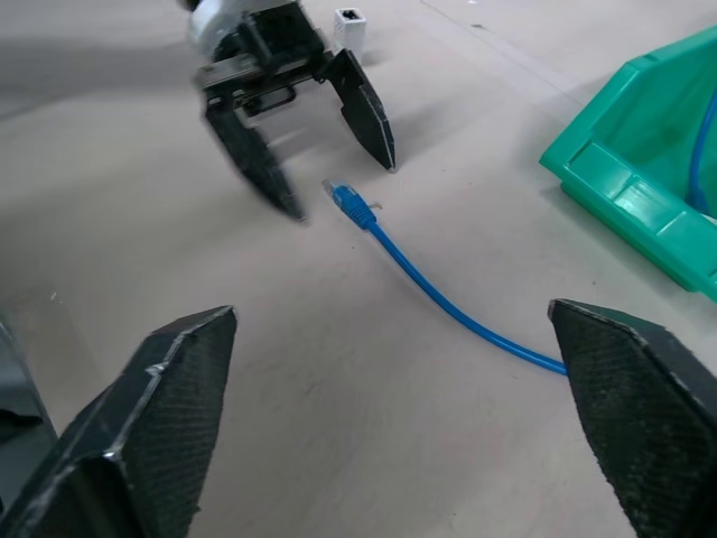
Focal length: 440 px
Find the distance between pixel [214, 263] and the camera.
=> Approx. 20.9 cm.
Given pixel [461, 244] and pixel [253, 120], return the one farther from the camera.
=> Pixel [253, 120].
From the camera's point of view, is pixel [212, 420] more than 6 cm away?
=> Yes.
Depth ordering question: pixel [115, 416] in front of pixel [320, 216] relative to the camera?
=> Yes.
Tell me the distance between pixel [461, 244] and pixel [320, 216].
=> Approx. 7.5 cm.
